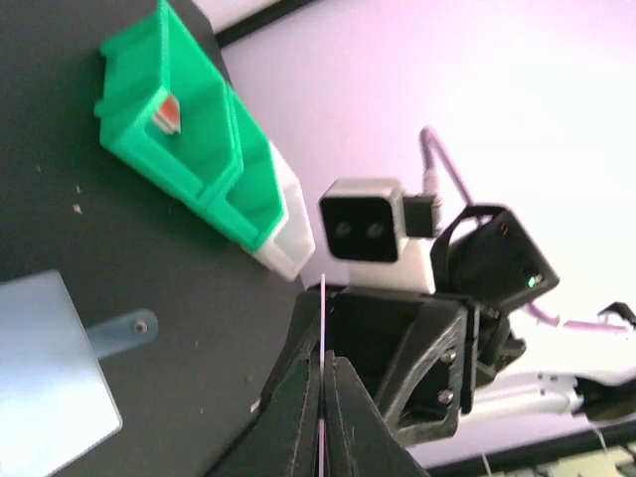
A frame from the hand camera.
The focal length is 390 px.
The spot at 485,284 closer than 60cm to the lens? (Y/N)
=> Y
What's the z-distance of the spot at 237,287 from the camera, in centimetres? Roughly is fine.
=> 49cm
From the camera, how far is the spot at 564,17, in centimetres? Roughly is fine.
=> 73cm
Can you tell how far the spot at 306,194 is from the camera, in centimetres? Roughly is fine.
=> 83cm
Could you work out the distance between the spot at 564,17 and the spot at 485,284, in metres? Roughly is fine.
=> 0.74m
